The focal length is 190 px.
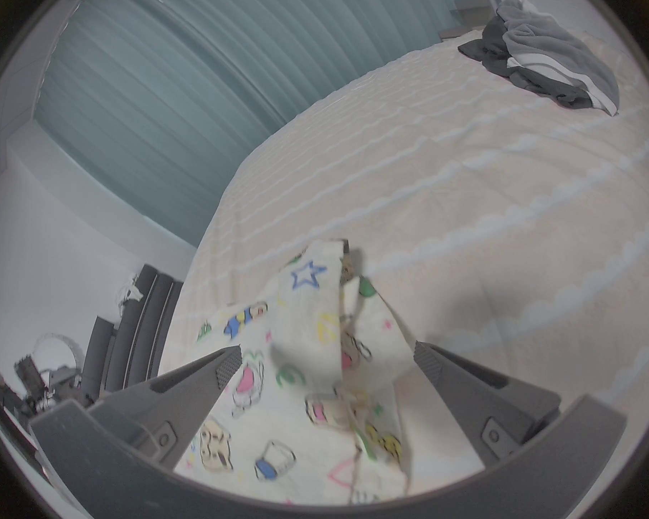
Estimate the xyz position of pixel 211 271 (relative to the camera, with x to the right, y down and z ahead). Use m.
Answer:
(-0.266, 0.028, 0.394)

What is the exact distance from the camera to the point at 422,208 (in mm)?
162

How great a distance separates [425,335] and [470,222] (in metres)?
0.099

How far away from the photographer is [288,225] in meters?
0.285

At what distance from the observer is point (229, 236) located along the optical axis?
429mm

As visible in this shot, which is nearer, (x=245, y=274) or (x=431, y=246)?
(x=431, y=246)

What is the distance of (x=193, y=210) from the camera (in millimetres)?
1548

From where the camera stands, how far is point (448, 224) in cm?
13.9

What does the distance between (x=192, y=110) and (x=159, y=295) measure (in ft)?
5.272

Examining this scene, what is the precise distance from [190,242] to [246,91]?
1697 mm

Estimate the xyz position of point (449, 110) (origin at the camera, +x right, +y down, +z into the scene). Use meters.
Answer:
(0.198, -0.233, 0.205)

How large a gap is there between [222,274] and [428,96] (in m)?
0.542

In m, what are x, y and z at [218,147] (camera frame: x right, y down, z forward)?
(-0.798, -0.839, 1.136)

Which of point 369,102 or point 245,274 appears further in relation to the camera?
point 369,102

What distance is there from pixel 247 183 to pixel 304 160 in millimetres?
326

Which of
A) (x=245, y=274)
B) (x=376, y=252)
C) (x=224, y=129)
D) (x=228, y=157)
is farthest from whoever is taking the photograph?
(x=228, y=157)

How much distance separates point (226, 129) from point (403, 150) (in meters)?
1.386

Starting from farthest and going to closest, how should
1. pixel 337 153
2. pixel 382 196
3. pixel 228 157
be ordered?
pixel 228 157 > pixel 337 153 > pixel 382 196

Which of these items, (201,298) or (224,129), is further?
(224,129)

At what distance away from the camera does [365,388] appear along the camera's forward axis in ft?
0.360

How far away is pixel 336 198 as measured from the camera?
0.249 m

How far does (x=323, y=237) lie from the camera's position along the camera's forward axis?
22.2cm

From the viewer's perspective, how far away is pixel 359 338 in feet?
0.414
